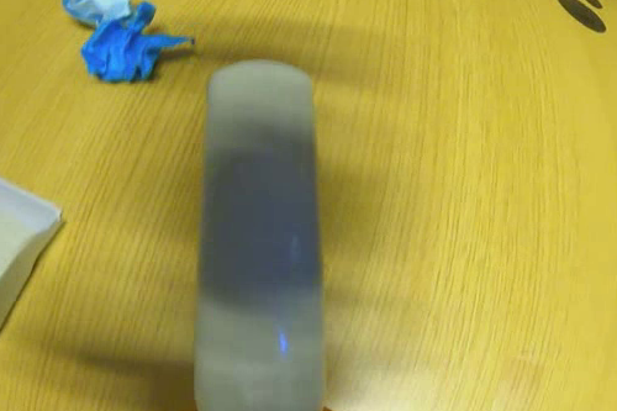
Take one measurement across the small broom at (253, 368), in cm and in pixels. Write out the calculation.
Physical span ≈ 3.5 cm
Edges: (195, 368), (322, 368)
Span in pixels = 322 - 195 = 127 px
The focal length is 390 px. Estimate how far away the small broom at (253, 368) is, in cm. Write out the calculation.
Distance from the camera = focal length × physical span / span in pixels = 390 × 3.5 / 127 = 10.7 cm
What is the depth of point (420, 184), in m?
0.189
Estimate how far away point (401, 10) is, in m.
0.211
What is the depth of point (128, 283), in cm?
18.3
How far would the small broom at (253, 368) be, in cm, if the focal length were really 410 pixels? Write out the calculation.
Distance from the camera = focal length × physical span / span in pixels = 410 × 3.5 / 127 = 11.3 cm
